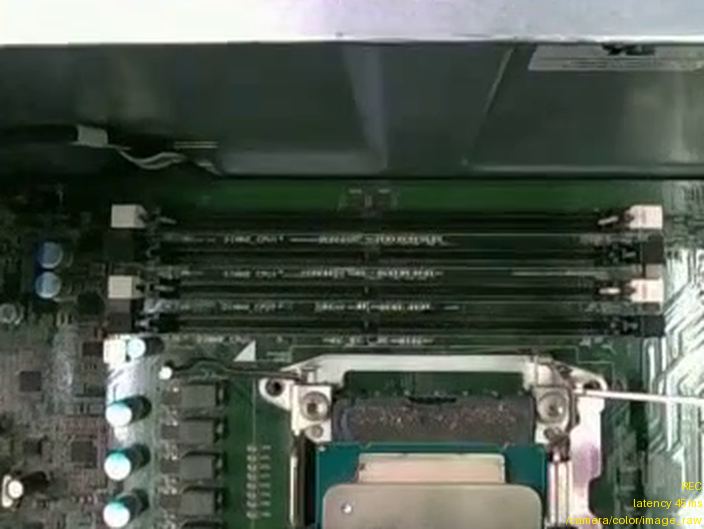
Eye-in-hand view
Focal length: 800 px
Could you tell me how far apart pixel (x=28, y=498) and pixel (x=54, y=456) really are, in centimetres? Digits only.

1.5

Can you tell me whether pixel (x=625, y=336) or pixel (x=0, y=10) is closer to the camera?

pixel (x=0, y=10)

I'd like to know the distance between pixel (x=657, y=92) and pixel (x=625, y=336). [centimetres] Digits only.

9.8

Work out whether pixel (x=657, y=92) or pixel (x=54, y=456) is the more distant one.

pixel (x=54, y=456)

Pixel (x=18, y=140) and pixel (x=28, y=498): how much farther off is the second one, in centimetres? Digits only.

5.0

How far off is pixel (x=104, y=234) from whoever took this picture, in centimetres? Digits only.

24.4

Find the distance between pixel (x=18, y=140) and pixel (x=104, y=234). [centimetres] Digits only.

5.7

